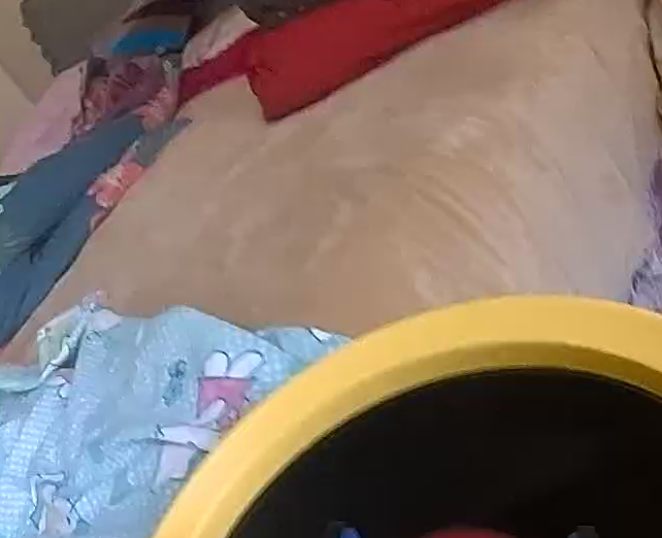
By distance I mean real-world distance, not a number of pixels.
1. Quick check: how far is the spot at pixel <199, 244> from the spot at pixel <414, 374>?
Approx. 419 mm.
2. need distance the spot at pixel <660, 346> to the spot at pixel <58, 495>
Approx. 416 mm.
3. What's the depth to the spot at pixel <58, 495>?
Approx. 420 mm.
4. What distance separates the spot at pixel <199, 244> from the camera?
Approx. 627 mm.
5. Where along the depth axis is the spot at pixel <660, 346>, counting from the camera?
Approx. 184 mm.
6. How much distance separates the camera from the spot at pixel <378, 63>?
Approx. 701 mm.
7. How far apart, point to point, are the spot at pixel <373, 277> and the spot at pixel <425, 441>?
Approx. 158 mm.
8. Which is nearer to the camera, would you say: the spot at pixel <373, 277> or the spot at pixel <425, 441>?
The spot at pixel <425, 441>.
